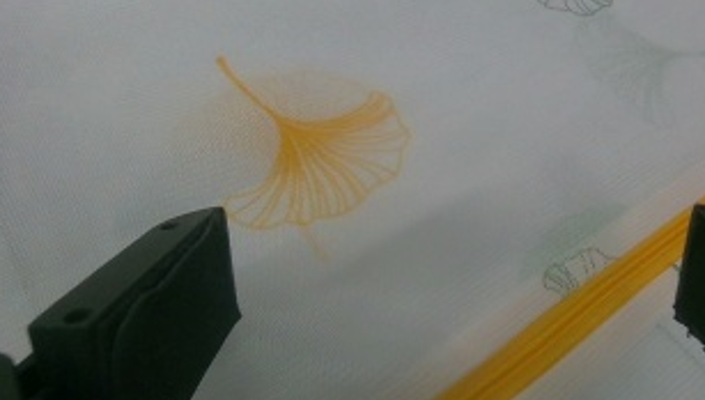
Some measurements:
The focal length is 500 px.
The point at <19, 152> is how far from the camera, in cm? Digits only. 13.4
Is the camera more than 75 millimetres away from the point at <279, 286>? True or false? True
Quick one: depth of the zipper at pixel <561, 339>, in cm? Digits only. 13.2
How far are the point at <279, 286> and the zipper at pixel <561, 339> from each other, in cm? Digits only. 7.8
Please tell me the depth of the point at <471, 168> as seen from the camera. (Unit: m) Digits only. 0.147
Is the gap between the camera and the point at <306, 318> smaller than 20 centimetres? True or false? True
